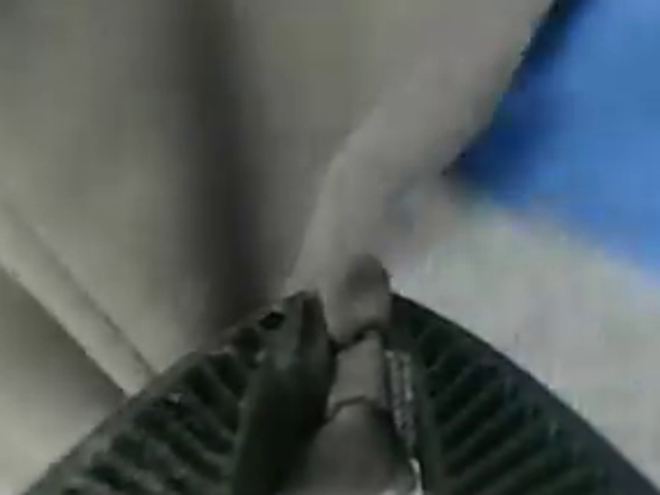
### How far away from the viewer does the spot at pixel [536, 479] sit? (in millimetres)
approx. 100 millimetres

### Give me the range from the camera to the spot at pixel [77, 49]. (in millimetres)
approx. 160 millimetres

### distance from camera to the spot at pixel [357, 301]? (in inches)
approx. 5.5 inches

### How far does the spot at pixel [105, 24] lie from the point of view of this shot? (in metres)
approx. 0.159 metres

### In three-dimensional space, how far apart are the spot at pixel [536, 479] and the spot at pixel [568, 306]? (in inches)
approx. 4.1 inches

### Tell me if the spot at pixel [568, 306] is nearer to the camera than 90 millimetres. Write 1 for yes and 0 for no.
0

